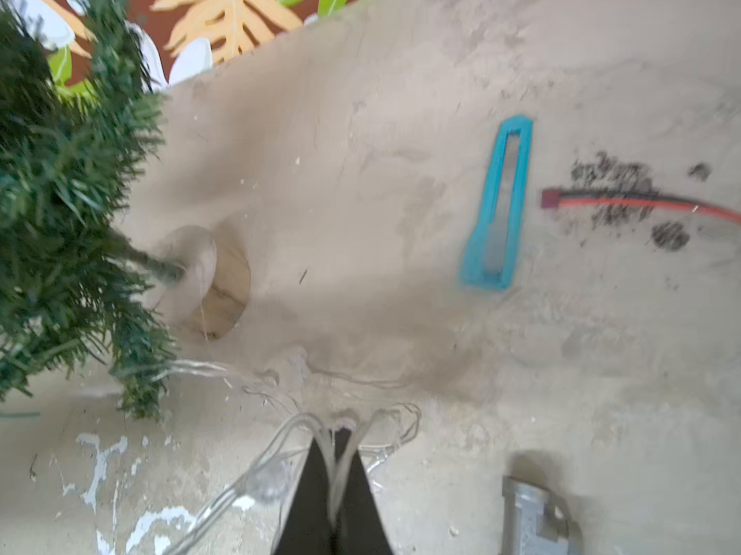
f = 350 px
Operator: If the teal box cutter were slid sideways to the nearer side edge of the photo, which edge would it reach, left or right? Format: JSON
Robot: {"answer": "right"}
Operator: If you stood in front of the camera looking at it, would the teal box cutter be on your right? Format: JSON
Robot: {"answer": "no"}
